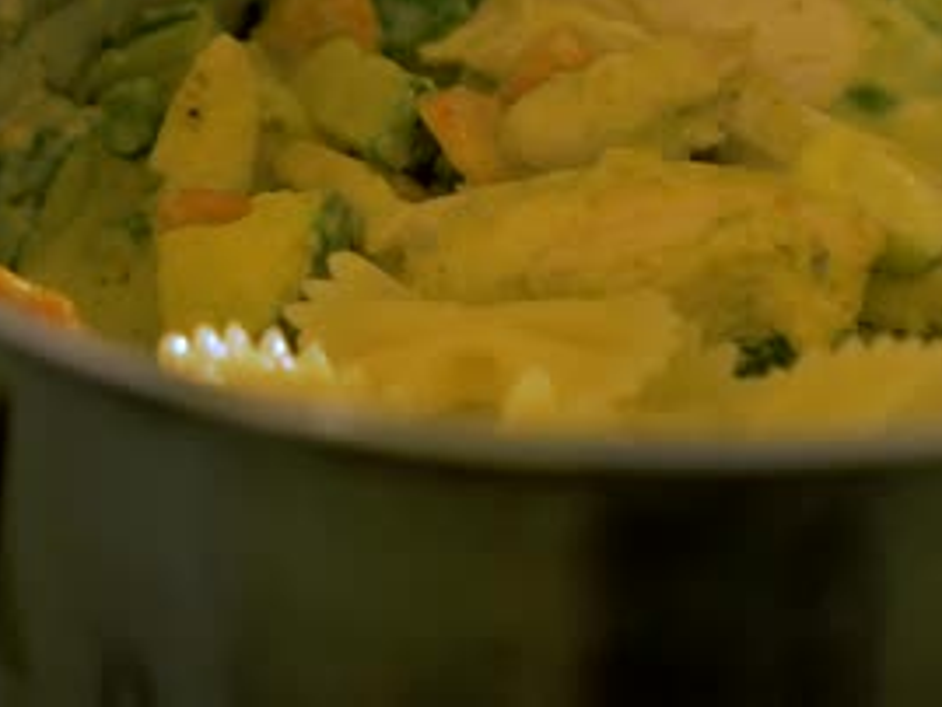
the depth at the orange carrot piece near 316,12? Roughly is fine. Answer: 20 inches
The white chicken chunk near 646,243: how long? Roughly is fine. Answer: 2 inches
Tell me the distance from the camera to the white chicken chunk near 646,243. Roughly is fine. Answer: 18 inches
